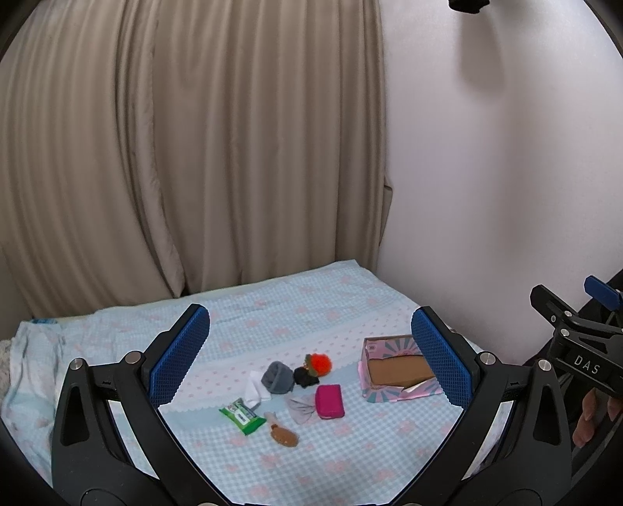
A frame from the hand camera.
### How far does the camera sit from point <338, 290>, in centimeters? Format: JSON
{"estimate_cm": 104.7}

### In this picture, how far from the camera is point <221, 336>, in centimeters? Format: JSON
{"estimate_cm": 78.3}

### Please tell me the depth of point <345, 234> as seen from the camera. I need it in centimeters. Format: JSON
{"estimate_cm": 129.6}

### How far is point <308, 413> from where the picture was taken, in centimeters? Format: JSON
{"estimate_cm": 52.3}

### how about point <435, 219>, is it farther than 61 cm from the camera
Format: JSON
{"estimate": true}

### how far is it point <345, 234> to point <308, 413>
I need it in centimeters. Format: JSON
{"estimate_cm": 94.2}

